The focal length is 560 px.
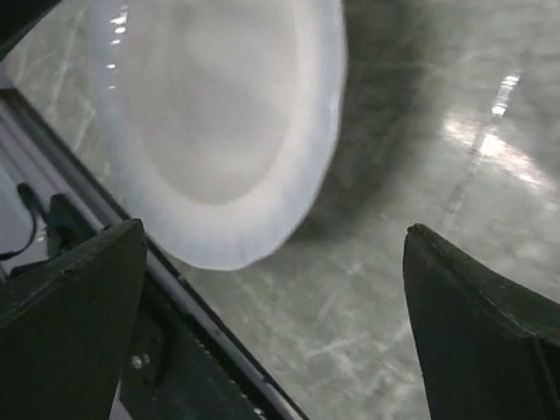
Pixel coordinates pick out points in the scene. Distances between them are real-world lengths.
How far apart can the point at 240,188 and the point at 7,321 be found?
20.5 cm

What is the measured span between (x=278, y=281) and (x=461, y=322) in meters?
0.219

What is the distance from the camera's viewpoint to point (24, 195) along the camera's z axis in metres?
0.578

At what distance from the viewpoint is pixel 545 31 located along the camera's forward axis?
18.7 cm

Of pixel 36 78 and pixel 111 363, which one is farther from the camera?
pixel 36 78

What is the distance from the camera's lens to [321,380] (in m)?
0.301

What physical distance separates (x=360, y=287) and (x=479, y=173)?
0.277 feet

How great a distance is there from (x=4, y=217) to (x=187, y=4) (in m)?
0.426

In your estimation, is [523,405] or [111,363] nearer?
[523,405]

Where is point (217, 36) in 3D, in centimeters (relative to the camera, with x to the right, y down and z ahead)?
(-3.6, -10.1, 31.7)

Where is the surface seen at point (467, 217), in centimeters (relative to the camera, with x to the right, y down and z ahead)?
(7.5, 0.3, 22.2)

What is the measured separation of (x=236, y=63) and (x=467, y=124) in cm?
14.5

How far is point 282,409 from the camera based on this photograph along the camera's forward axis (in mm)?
334

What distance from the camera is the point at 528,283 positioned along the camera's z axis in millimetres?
208

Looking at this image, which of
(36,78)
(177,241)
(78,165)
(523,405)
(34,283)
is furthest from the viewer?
(36,78)

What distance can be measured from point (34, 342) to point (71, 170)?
43.6 cm

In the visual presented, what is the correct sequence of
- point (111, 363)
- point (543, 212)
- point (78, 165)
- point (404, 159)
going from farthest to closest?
point (78, 165) → point (404, 159) → point (543, 212) → point (111, 363)

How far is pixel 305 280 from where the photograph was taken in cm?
29.6

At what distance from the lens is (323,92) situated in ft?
0.698

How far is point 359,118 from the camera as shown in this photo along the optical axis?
0.827 feet

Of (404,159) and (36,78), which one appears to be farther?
(36,78)

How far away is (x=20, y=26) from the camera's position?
0.897ft

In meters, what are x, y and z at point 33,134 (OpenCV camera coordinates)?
(-0.244, -0.075, 0.550)
